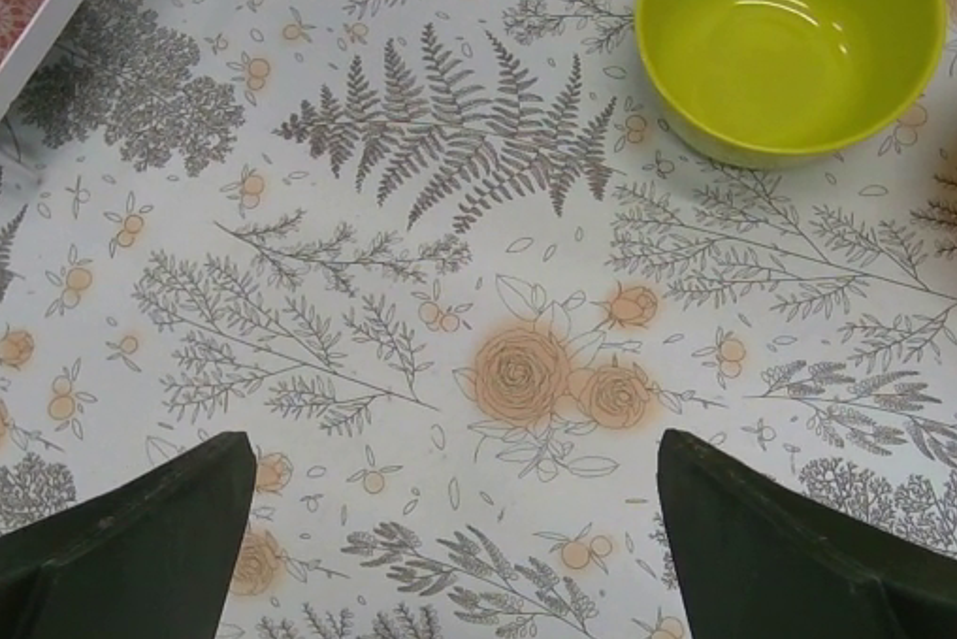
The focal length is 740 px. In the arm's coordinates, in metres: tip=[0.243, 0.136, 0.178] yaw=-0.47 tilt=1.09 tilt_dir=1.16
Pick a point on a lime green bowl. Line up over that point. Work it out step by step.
Lime green bowl: pixel (792, 6)
Going straight down, the gripper lands at: (507, 480)
Gap right in the image ≈ 0.127 m
Gap up in the image ≈ 0.201 m
Image right, in the arm's axes = (cos(yaw), sin(yaw)) = (cos(-0.47), sin(-0.47)) = (0.892, -0.453)
Image up, in the arm's axes = (-sin(yaw), cos(yaw)) = (0.453, 0.892)
Move = gap right × image right + gap up × image up = 0.127 × (0.892, -0.453) + 0.201 × (0.453, 0.892) = (0.204, 0.122) m
New position = tip + move = (0.243, 0.136) + (0.204, 0.122) = (0.447, 0.258) m
Distance to move = √(0.204² + 0.122²) = 0.238 m
Lined up before the move (within 0.02 m)? 0.238 ≥ 0.02, so no
